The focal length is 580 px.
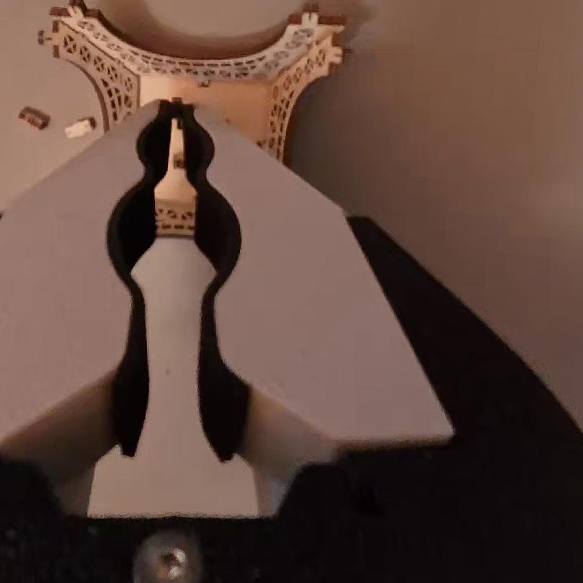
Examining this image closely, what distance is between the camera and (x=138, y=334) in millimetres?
77

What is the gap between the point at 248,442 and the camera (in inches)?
3.06

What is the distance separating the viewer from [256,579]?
0.184ft

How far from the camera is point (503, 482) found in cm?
7.2

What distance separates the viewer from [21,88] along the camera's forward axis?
15.4cm

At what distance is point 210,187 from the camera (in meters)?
0.101

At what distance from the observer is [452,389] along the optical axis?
0.079 meters

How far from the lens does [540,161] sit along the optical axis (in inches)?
6.46

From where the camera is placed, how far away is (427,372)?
0.080m
